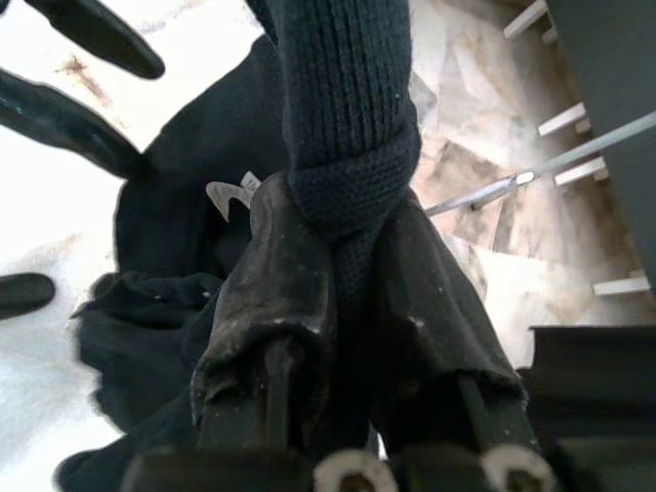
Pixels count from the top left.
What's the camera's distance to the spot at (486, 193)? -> 86 centimeters
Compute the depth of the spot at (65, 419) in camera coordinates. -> 66 centimeters
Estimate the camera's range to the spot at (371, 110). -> 6 centimeters
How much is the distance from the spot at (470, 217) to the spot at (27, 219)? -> 101 centimeters
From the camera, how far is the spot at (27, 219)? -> 72 centimeters
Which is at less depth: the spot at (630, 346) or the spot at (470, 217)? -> the spot at (630, 346)
